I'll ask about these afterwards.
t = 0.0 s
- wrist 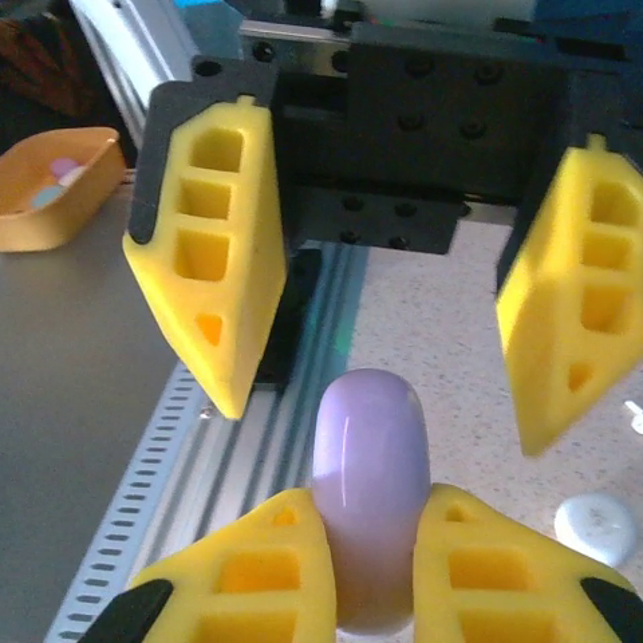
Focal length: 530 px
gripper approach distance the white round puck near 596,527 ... 17.7 cm
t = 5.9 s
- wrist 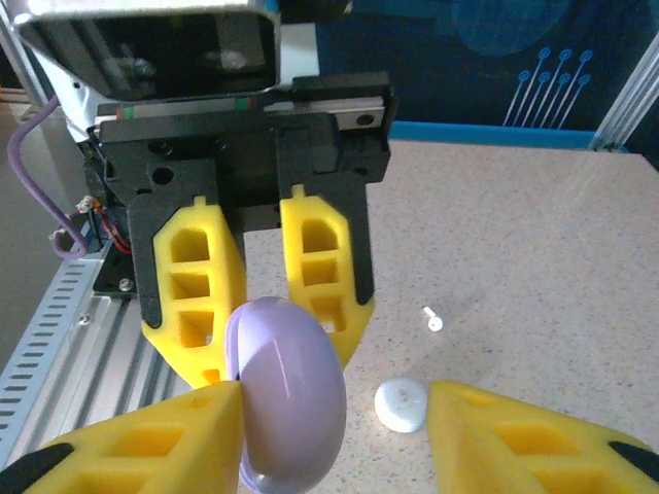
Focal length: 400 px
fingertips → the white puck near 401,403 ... 28.5 cm
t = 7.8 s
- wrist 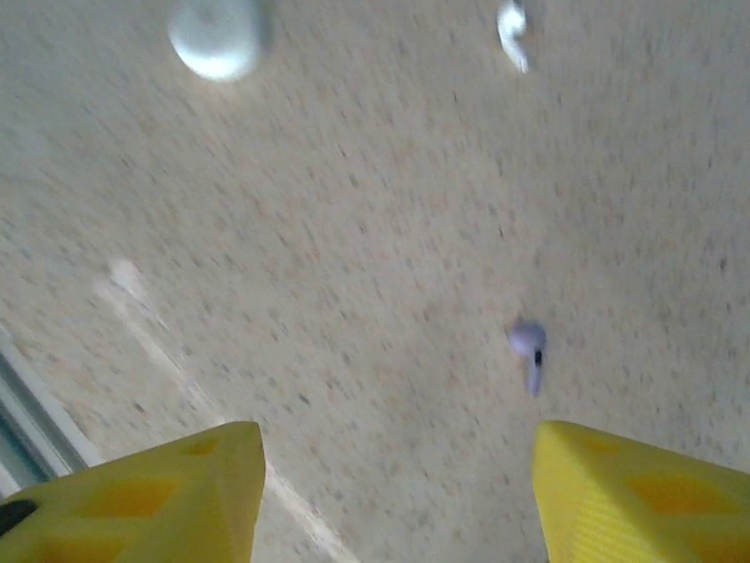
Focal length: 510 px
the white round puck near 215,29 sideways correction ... 8.9 cm left
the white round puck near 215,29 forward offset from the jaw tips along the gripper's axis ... 20.7 cm
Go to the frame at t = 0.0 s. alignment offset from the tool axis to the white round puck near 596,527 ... 14.7 cm right, 19.3 cm down
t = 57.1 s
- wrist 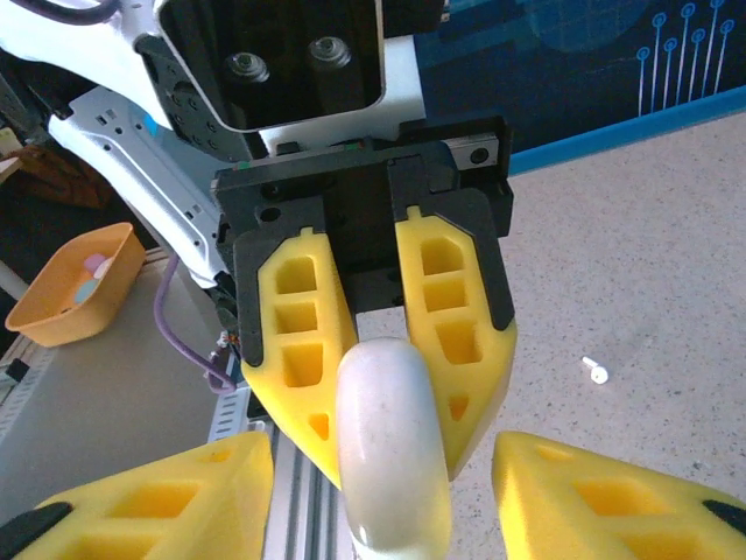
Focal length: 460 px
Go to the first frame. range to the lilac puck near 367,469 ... 8.1 cm
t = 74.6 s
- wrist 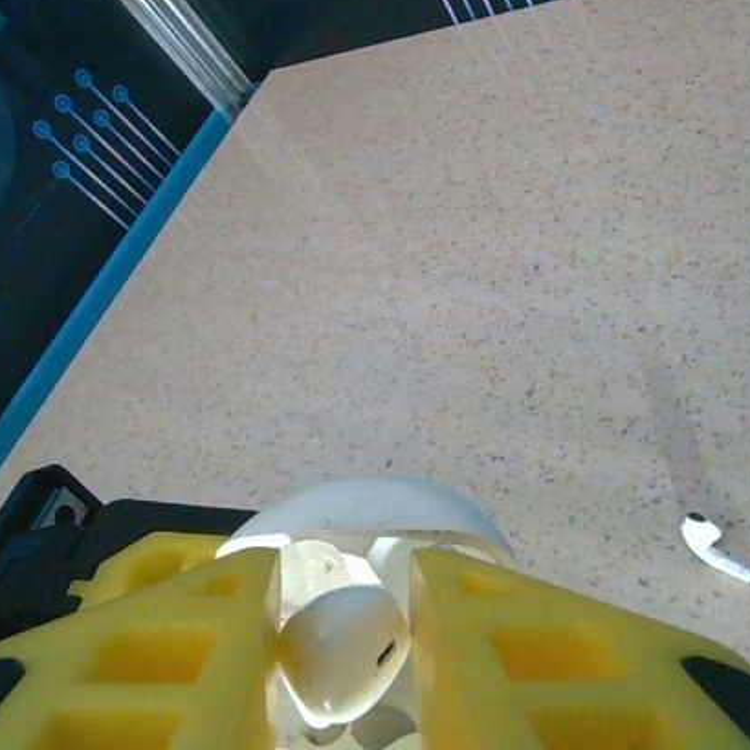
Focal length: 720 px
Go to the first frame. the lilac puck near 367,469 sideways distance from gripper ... 0.1 cm left
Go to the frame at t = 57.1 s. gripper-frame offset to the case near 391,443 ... 0.2 cm right, 1.1 cm up, 0.8 cm back
